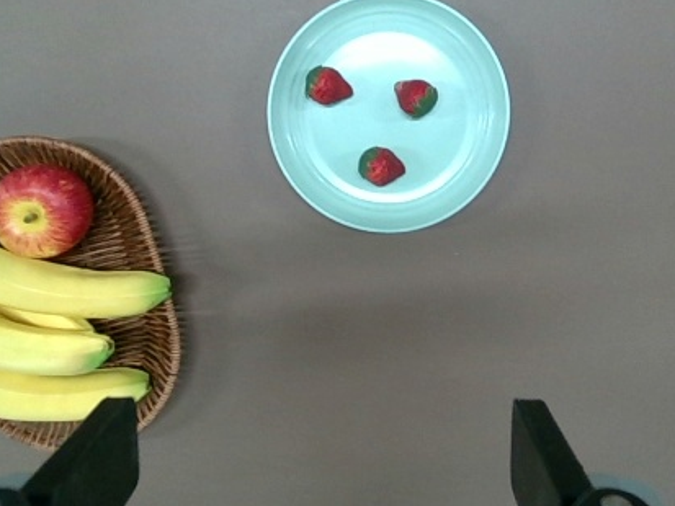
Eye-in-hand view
Operator: The plate @ x=468, y=168 within 16 cm of the fingers' ends? True or false?
Robot: false
